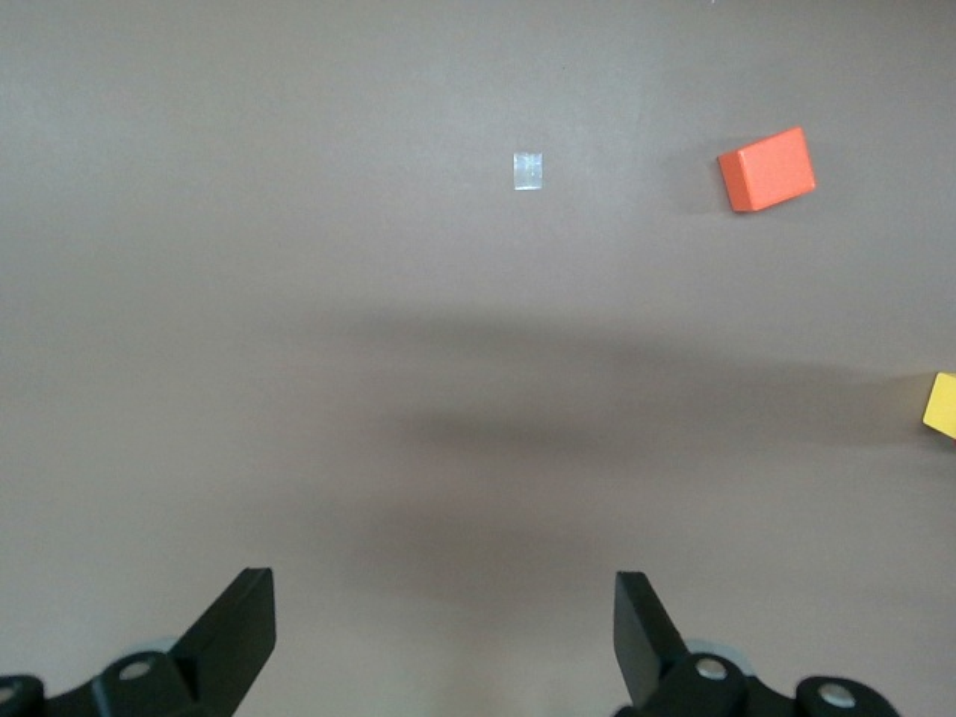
* **the block at pixel x=768, y=172 vertical displacement from gripper boresight, wrist camera:** Up by 185 millimeters.
* **lateral correction for the block at pixel x=768, y=172:** Right by 230 millimeters.
